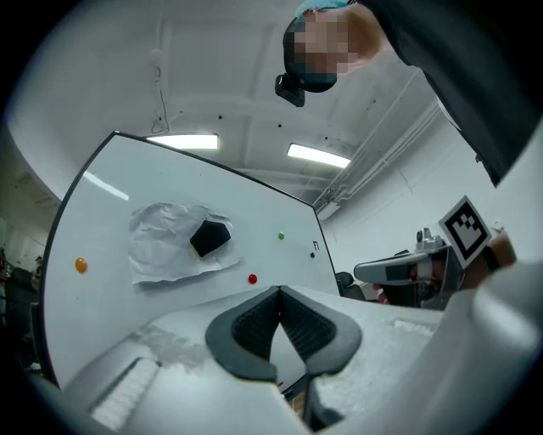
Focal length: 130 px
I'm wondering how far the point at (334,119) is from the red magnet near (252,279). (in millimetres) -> 3070 millimetres.
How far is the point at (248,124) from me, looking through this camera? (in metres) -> 2.019 metres.
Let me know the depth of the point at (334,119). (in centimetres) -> 203.8 centimetres.
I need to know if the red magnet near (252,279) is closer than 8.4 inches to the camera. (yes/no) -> No.
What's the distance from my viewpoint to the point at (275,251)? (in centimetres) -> 50.5 centimetres.
